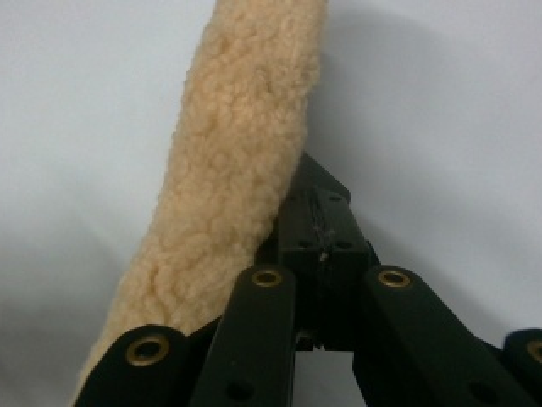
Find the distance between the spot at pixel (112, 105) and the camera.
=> Roughly 25.3 centimetres from the viewpoint.
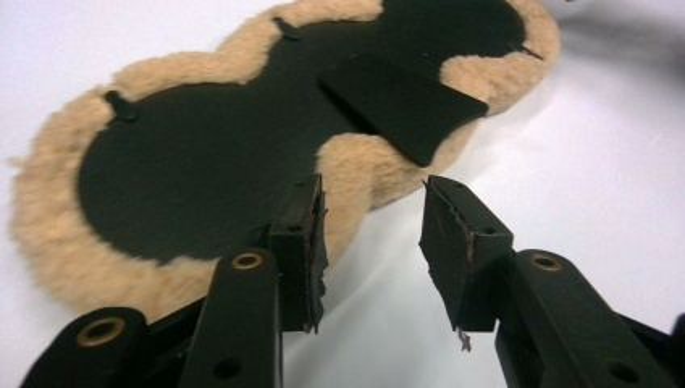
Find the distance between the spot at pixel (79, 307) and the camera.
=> Roughly 10.9 centimetres from the viewpoint.
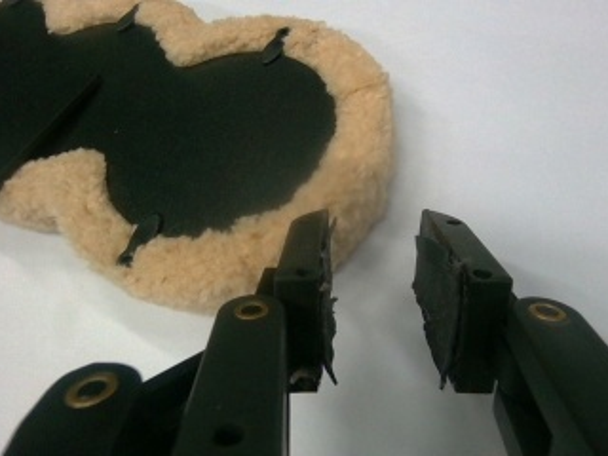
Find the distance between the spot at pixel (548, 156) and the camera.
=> Roughly 15.1 centimetres from the viewpoint.
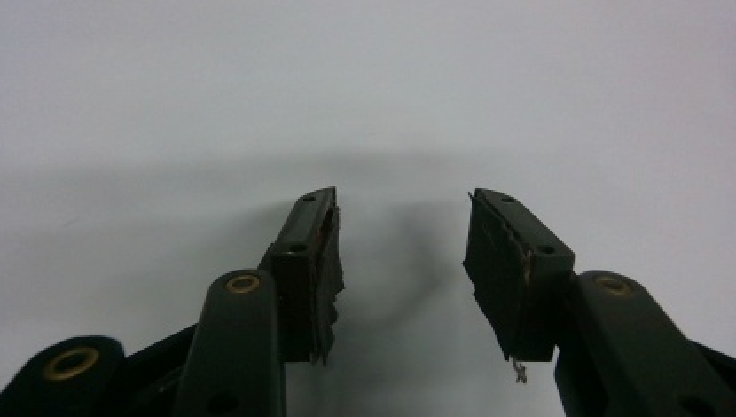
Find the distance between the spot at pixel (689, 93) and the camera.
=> Roughly 17.4 centimetres from the viewpoint.
